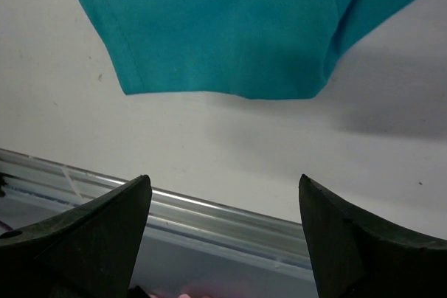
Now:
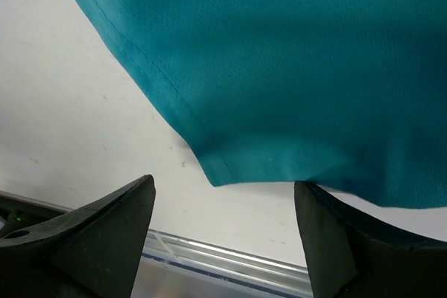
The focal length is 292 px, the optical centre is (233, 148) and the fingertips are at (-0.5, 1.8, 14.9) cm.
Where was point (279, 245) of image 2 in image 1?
[180, 174]
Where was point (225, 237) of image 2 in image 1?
[132, 166]
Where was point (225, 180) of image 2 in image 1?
[136, 89]
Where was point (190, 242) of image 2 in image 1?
[98, 176]
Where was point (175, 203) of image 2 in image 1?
[88, 126]
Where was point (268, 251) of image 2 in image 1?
[170, 181]
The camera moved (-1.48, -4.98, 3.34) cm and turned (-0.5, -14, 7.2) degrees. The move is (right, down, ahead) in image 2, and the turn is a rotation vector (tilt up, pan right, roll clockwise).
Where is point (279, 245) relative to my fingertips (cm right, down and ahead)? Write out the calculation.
Match in image 1: (180, 174)
Lens distortion: small
With the camera's turn undone = (180, 174) rotated by (0.5, 14, -7.2) degrees = (255, 173)
Parallax in y = 173 - 245 = -72 px
Pixels from centre = 173 - 148 = 25 px
Depth = (focal length * move down - pixels from centre * move ahead) / parallax = (292 * (-4.98) - 25 * 3.34) / (-72) = (-1454.16 - 83.5) / (-72) = -1537.66 / (-72) = 21.4 cm
Right of the camera ≈ 3.4 cm
Down from the camera ≈ 7.3 cm
From the fingertips = (right, down, depth) - fingertips = (3.4, 7.3, 21.4) - (-0.5, 1.8, 14.9) = (3.9, 5.5, 6.5) cm
Between the fingers? no
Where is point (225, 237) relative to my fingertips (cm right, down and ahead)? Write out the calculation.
Match in image 1: (132, 166)
Lens distortion: small
With the camera's turn undone = (132, 166) rotated by (0.5, 14, -7.2) degrees = (210, 170)
Parallax in y = 170 - 237 = -67 px
Pixels from centre = 170 - 148 = 22 px
Depth = (focal length * move down - pixels from centre * move ahead) / parallax = (292 * (-4.98) - 22 * 3.34) / (-67) = (-1454.16 - 73.48) / (-67) = -1527.64 / (-67) = 22.8 cm
Right of the camera = (x - centre x) * depth / focal length = (225 - 233) * 22.8 / 292 = -0.6 cm
Down from the camera = (y - centre y) * depth / focal length = (237 - 148) * 22.8 / 292 = 6.9 cm
From the fingertips = (right, down, depth) - fingertips = (-0.6, 6.9, 22.8) - (-0.5, 1.8, 14.9) = (-0.1, 5.1, 7.9) cm
Between the fingers? no
